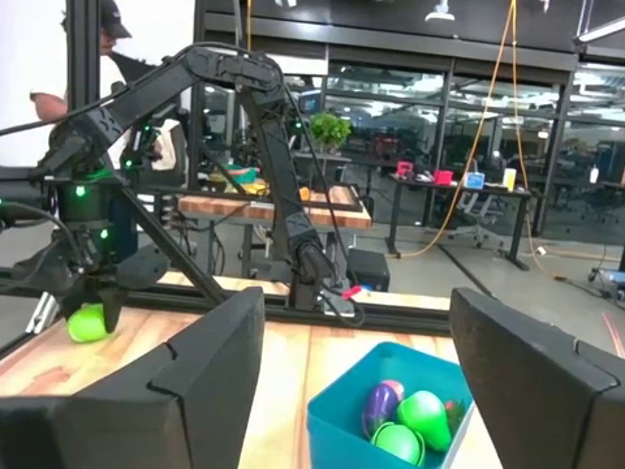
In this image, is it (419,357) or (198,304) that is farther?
(198,304)

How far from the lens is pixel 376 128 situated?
4.24 m

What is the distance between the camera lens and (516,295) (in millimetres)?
3247

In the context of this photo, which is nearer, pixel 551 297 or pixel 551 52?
pixel 551 297

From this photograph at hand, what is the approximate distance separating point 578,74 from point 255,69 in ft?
15.05

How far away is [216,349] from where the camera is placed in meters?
0.07

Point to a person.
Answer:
(110, 38)

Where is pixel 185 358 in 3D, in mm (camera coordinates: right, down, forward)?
(-20, 20, 68)

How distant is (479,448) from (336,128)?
1.79 meters

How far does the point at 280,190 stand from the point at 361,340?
0.861 feet

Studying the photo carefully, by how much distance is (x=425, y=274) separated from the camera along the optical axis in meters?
3.51

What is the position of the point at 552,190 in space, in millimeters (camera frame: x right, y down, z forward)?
(2524, -459, 4331)

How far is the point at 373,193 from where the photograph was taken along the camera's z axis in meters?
4.38

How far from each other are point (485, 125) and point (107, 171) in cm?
420.9

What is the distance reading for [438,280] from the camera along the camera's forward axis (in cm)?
339.5

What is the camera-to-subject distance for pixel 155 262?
2.049 feet

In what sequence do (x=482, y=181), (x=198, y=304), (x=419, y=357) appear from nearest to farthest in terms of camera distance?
(x=419, y=357) → (x=198, y=304) → (x=482, y=181)

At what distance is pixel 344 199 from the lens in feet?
6.46
